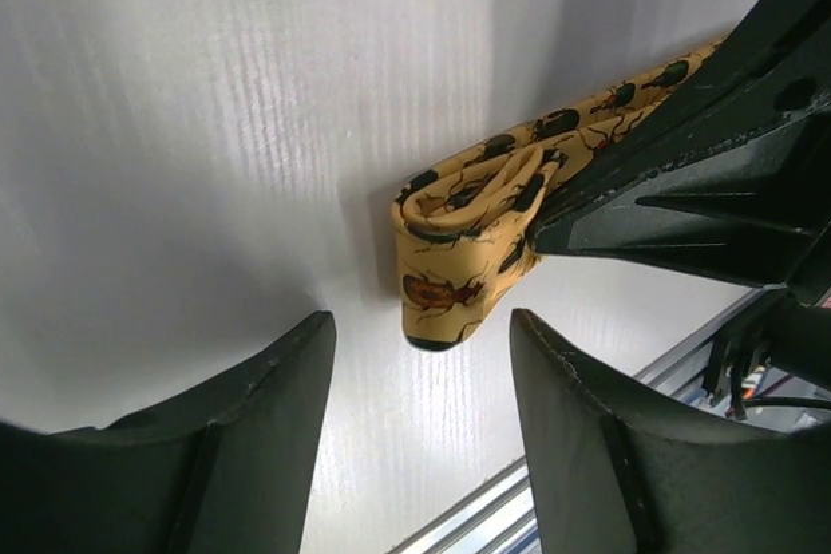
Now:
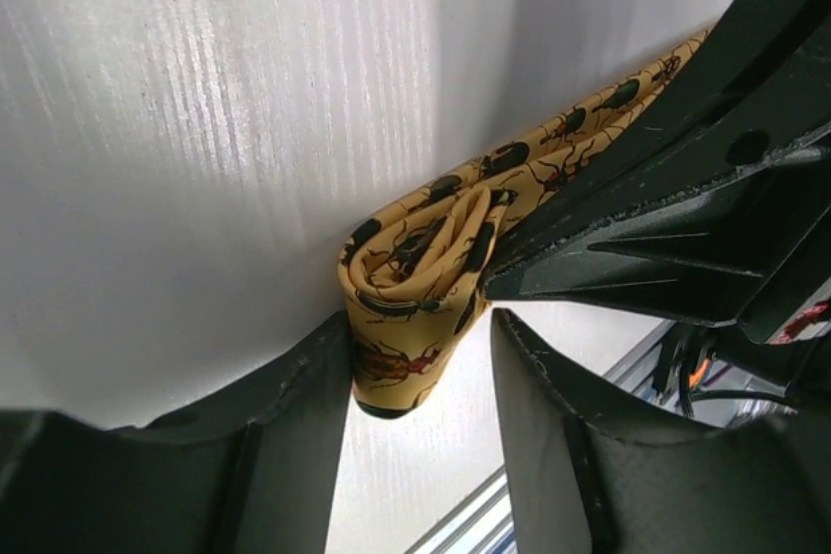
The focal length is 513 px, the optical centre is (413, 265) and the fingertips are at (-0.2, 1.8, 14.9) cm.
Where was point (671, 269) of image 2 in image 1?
[718, 231]
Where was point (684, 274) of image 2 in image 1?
[732, 238]
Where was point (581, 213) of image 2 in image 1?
[630, 166]
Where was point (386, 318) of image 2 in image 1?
[433, 245]
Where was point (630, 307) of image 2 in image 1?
[677, 266]
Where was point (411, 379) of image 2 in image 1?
[456, 310]
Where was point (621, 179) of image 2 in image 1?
[670, 133]
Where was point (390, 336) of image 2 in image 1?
[436, 265]
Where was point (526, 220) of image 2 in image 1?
[576, 176]
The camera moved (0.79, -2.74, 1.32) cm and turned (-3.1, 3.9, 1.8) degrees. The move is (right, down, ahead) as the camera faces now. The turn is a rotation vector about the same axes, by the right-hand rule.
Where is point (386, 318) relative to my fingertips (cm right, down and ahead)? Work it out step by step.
Match in image 1: (433, 245)
Lens distortion: small
With the camera's turn undone = (433, 245) rotated by (3.1, -3.9, -1.8) degrees = (397, 217)
Shift in y = 217 − 318 = -101 px
Pixels from centre = 217 − 265 = -48 px
Depth = (focal length × move down − pixels from centre × move ahead) / shift = (513 × (-2.74) − (-48) × 1.32) / (-101) = (-1405.62 − (-63.36)) / (-101) = -1342.26 / (-101) = 13.3 cm
Right of the camera = (x − centre x) × depth / focal length = (386 − 413) × 13.3 / 513 = -0.7 cm
Down from the camera = (y − centre y) × depth / focal length = (318 − 265) × 13.3 / 513 = 1.4 cm
Offset = (right, down, depth) − fingertips = (-0.7, 1.4, 13.3) − (-0.2, 1.8, 14.9) = (-0.5, -0.4, -1.6) cm
If I closed now, would that point be between the fingertips? maybe
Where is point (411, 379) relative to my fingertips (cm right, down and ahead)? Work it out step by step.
Match in image 1: (456, 310)
Lens distortion: small
With the camera's turn undone = (456, 310) rotated by (3.1, -3.9, -1.8) degrees = (422, 281)
Shift in y = 281 − 379 = -98 px
Pixels from centre = 281 − 265 = 16 px
Depth = (focal length × move down − pixels from centre × move ahead) / shift = (513 × (-2.74) − 16 × 1.32) / (-98) = (-1405.62 − 21.12) / (-98) = -1426.74 / (-98) = 14.6 cm
Right of the camera = (x − centre x) × depth / focal length = (411 − 413) × 14.6 / 513 = -0.1 cm
Down from the camera = (y − centre y) × depth / focal length = (379 − 265) × 14.6 / 513 = 3.2 cm
Offset = (right, down, depth) − fingertips = (-0.1, 3.2, 14.6) − (-0.2, 1.8, 14.9) = (0.1, 1.4, -0.3) cm
If I closed now, would that point be between the fingertips? yes
